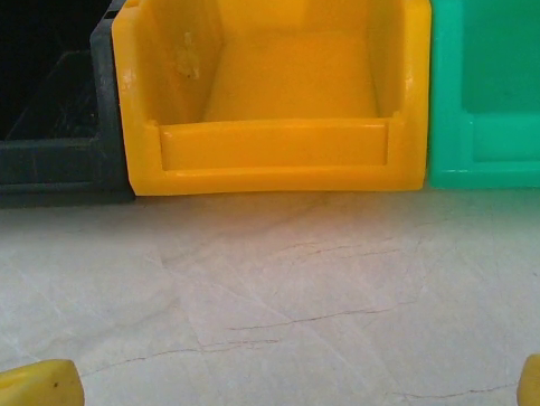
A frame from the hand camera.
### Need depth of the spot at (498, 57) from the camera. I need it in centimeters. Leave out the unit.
26.5

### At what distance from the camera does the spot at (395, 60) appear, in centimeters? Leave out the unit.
17.8

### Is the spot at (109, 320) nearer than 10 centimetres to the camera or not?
No.

